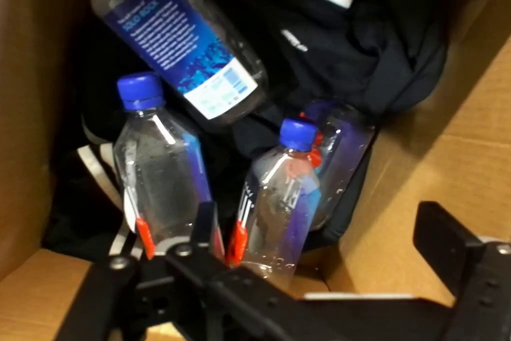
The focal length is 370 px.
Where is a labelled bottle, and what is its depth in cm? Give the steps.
Pixel: (158, 148)
Edges: (118, 172), (200, 149)
Size in the image = sqrt((200 - 118)^2 + (172 - 149)^2) = 85 px
True size: about 6.4 cm
Depth = focal length * true size / size in the image = 370 * 6.4 / 85 = 27.9 cm
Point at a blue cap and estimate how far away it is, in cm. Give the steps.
Pixel: (140, 85)
Edges: (120, 95), (161, 86)
Size in the image = sqrt((161 - 120)^2 + (95 - 86)^2) = 42 px
True size: about 3.0 cm
Depth = focal length * true size / size in the image = 370 * 3.0 / 42 = 26.4 cm
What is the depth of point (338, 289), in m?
0.42
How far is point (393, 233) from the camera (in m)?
0.35
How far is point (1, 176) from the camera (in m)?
0.26
